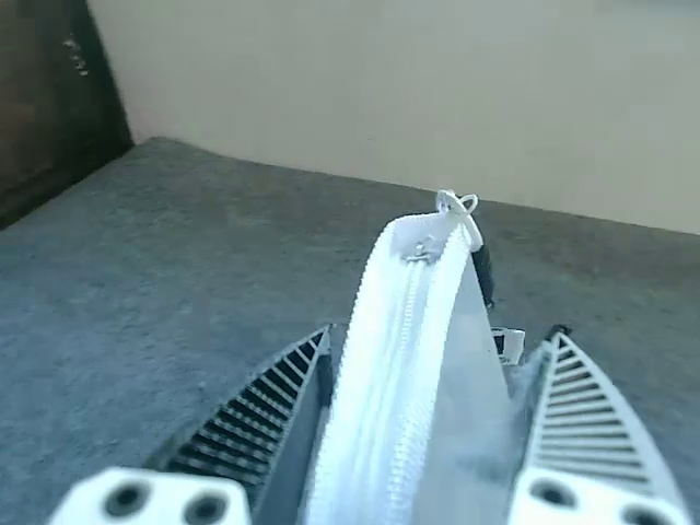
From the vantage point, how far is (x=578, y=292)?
0.435m

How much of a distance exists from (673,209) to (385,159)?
310mm

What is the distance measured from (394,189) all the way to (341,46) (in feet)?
0.536

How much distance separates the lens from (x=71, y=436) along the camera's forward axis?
12.73 inches

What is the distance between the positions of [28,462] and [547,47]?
0.528 m

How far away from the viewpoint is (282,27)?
20.59 inches

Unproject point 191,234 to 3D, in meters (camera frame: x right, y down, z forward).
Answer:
(-0.158, -0.028, 0.501)

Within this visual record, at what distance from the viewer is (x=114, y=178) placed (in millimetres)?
585

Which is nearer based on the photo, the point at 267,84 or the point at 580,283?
the point at 580,283

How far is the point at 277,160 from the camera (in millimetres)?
627

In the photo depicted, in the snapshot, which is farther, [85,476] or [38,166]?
[38,166]

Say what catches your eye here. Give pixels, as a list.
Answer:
- white zip (388, 362)

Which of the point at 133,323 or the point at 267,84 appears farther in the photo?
the point at 267,84

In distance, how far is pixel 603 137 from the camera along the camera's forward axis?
1.641ft

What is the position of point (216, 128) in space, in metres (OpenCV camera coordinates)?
(-0.167, -0.169, 0.626)

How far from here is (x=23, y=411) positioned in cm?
33.7

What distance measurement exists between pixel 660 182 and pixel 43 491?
1.932 ft

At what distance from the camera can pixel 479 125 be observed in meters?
0.526
